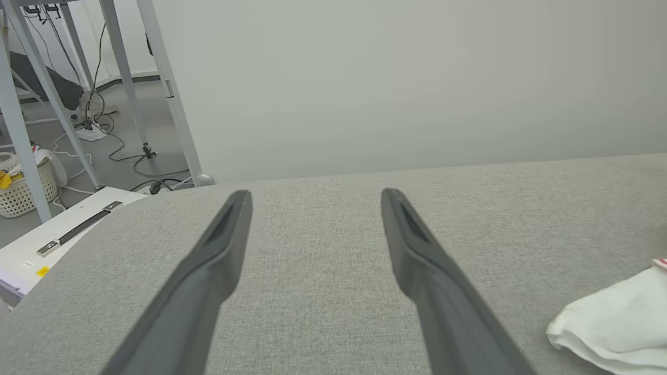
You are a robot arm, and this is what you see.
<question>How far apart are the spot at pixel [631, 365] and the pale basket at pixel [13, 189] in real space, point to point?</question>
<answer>135.6 cm</answer>
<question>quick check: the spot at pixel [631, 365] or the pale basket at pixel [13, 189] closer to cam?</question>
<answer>the spot at pixel [631, 365]</answer>
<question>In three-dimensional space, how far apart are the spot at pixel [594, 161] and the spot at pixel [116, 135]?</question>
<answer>177.9 cm</answer>
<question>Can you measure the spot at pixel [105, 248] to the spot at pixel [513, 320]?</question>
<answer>37.1 cm</answer>
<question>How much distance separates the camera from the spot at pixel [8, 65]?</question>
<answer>66.0 cm</answer>
